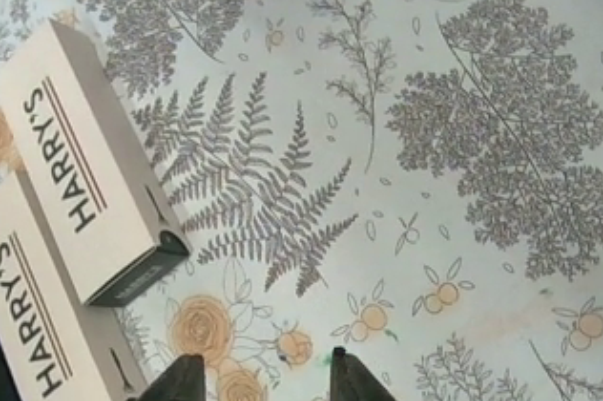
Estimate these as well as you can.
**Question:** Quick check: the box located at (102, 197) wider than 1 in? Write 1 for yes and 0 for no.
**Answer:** 1

